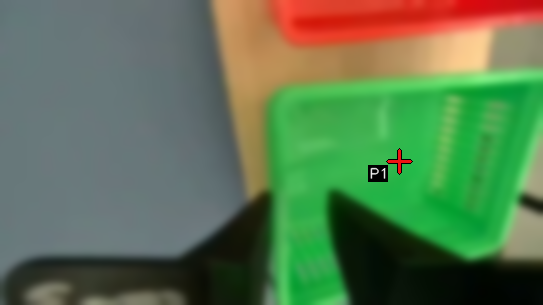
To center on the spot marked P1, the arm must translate right.
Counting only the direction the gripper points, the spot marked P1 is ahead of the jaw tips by 0.093 m.
